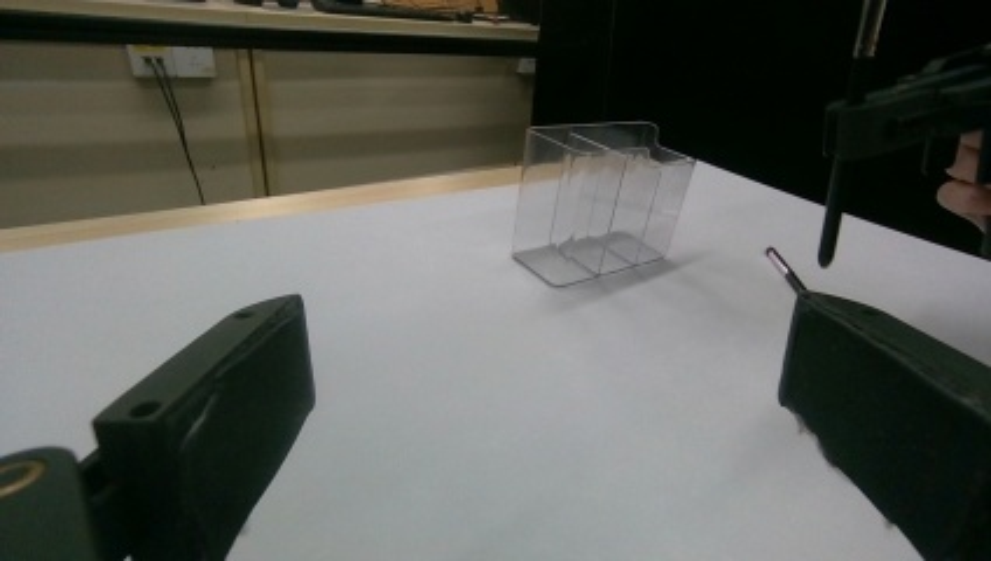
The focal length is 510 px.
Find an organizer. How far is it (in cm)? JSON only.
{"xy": [601, 197], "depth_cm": 34.5}
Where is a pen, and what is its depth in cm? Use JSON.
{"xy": [833, 223], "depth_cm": 25.2}
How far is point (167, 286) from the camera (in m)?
0.316
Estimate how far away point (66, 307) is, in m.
0.288
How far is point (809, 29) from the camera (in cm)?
98.1
